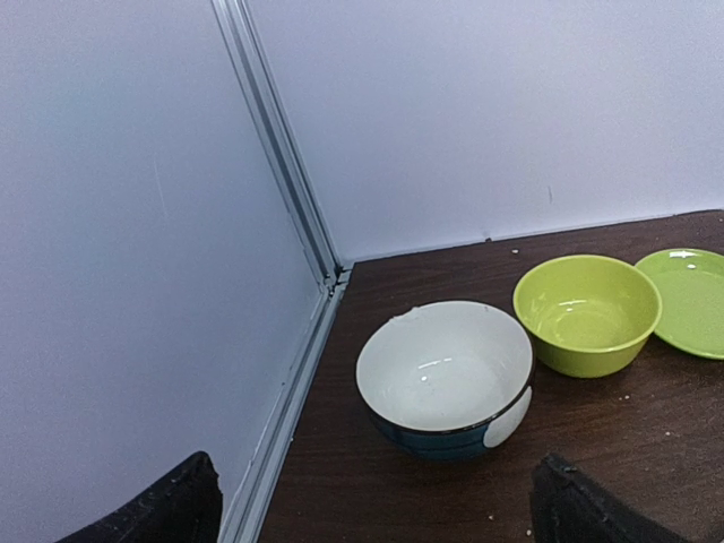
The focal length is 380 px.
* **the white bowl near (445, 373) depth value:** 26.8 cm
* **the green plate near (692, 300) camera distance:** 25.8 cm
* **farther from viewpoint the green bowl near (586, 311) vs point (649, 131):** point (649, 131)
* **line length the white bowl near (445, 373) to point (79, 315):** 25.0 cm
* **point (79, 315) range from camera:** 18.4 cm
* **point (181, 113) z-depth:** 29.0 cm
